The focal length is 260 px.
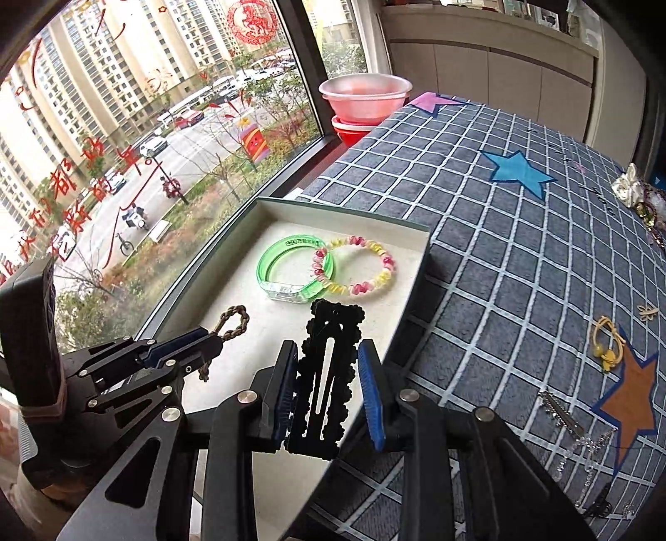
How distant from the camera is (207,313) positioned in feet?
0.84

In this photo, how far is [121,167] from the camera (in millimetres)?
531

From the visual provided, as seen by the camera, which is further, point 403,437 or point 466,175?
point 466,175

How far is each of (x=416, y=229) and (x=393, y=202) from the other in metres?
0.08

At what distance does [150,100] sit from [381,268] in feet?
2.83

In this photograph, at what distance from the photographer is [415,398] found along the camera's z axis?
0.246 ft

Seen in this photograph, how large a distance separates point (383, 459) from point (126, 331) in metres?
0.99

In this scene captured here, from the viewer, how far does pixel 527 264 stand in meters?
0.20

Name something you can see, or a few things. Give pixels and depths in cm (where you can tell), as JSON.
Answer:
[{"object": "checked cloth", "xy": [499, 258], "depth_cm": 20.9}, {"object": "bracelet", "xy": [233, 322]}, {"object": "yellow hair tie", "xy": [606, 340]}, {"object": "bangle", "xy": [274, 266]}, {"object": "black hair clip", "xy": [329, 374], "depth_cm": 11.7}]

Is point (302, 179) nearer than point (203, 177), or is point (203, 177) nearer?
point (203, 177)

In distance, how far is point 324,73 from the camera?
0.91 m

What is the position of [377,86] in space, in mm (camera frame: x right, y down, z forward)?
(243, -932, 926)

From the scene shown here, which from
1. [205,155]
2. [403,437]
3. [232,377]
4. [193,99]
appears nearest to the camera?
[403,437]

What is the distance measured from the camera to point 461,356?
0.18 m

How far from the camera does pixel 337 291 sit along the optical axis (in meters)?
0.21

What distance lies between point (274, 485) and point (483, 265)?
0.866 feet

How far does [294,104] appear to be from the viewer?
95.8 centimetres

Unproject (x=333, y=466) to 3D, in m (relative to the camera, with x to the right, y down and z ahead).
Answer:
(0.005, 0.135, 0.155)
